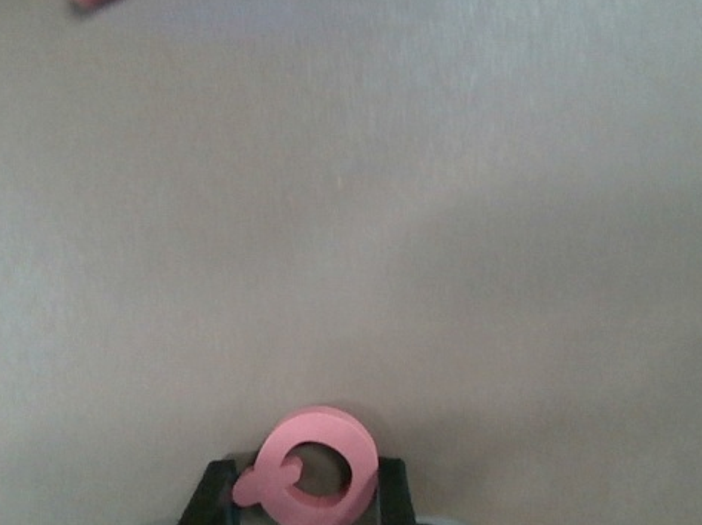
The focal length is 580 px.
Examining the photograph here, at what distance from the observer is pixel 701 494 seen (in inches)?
6.01

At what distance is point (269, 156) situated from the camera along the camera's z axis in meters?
0.155

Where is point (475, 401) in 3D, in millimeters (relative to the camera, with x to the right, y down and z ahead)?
(34, 38, 154)

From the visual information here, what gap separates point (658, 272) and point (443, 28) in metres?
0.085

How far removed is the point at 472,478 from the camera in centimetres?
15.5

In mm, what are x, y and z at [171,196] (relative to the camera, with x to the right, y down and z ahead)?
(-49, -18, 156)

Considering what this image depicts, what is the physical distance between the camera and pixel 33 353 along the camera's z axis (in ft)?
0.522

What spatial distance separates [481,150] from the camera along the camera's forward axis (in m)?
0.153

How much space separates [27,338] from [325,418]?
8.7 centimetres

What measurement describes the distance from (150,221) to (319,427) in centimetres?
7.2

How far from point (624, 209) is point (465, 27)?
0.208 feet

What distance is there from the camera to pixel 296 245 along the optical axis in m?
0.155

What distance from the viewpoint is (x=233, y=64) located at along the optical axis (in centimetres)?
15.4

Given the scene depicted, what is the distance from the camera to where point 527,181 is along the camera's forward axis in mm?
152

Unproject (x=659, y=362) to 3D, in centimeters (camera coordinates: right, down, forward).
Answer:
(8.2, 2.7, 15.2)

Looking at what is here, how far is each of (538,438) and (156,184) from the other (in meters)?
0.124

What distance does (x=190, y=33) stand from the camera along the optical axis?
0.155 meters

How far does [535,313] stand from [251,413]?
8.1cm
